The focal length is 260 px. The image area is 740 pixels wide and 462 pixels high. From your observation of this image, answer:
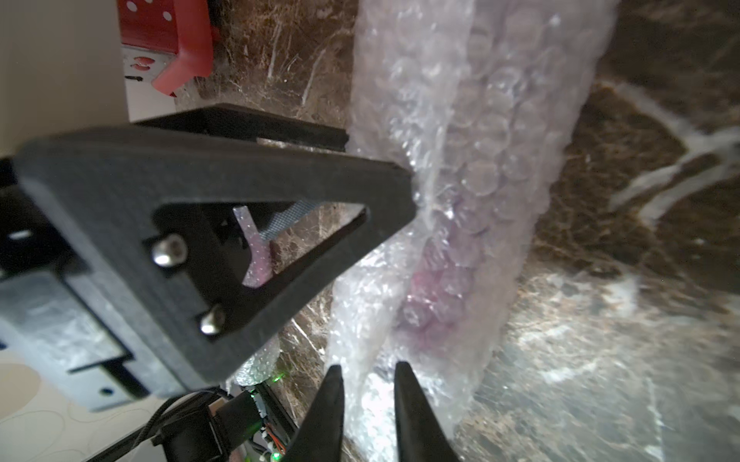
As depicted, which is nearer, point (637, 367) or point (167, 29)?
point (637, 367)

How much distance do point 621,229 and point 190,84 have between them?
0.469m

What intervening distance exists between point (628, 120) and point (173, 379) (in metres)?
0.151

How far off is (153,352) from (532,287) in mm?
134

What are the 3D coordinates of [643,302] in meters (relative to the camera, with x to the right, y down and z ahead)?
(0.096, 0.024, 0.090)

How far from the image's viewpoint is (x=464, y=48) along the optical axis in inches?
3.20

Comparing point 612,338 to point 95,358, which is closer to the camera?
point 95,358

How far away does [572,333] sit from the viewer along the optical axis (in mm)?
107

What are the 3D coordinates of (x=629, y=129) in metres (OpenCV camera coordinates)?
(0.085, -0.030, 0.084)

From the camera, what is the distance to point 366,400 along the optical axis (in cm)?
12.2

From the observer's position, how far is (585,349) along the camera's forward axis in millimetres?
105

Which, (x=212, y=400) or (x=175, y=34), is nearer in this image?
(x=175, y=34)

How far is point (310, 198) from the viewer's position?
6.8cm

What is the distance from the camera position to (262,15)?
0.207 meters

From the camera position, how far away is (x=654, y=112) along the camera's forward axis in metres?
0.079

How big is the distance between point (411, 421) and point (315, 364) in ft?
0.792

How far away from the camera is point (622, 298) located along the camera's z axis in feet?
0.309
